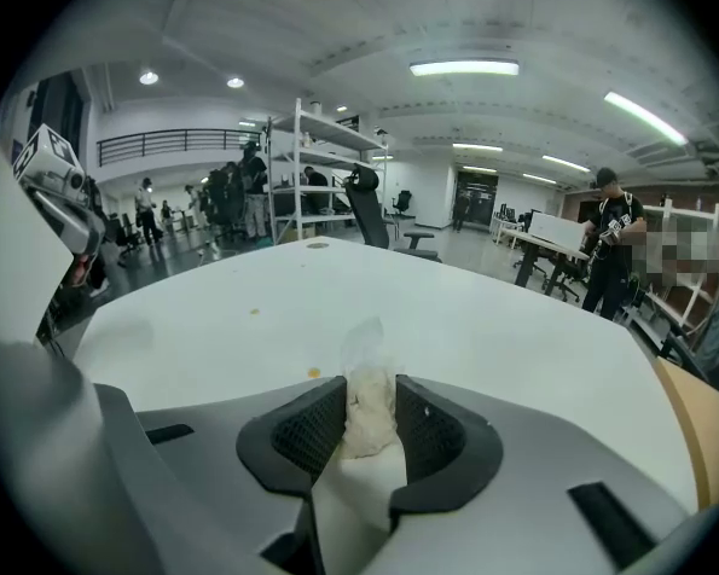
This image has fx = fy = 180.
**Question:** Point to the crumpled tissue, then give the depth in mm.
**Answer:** 367,411, 98 mm

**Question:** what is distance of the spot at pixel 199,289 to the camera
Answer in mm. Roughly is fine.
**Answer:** 243 mm.

